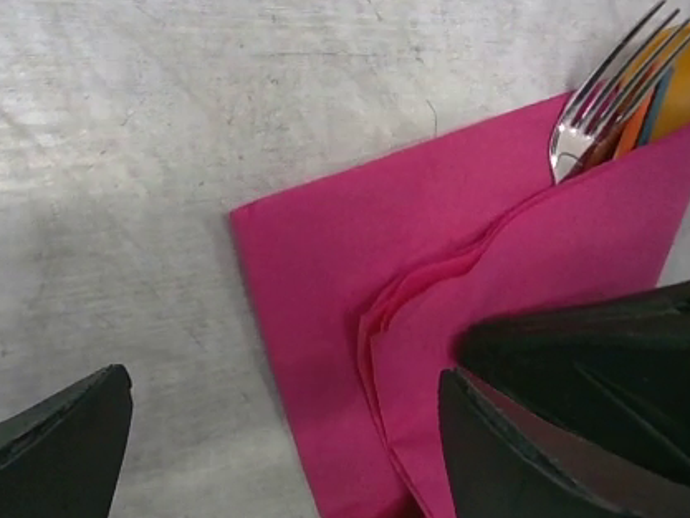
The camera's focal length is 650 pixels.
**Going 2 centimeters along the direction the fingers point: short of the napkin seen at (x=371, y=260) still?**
Yes

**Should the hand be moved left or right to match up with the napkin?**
Right

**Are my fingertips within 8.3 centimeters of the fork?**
No

